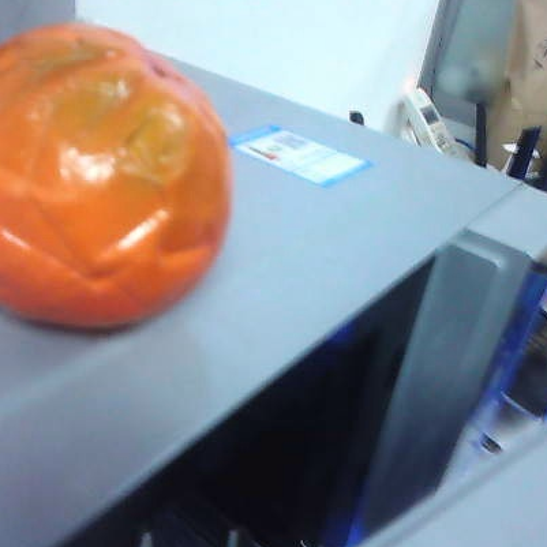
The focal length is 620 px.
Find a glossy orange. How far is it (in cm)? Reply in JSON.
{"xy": [79, 156], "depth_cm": 13.5}
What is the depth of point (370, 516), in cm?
35.9
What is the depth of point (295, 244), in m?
0.23
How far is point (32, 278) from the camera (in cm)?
14.4
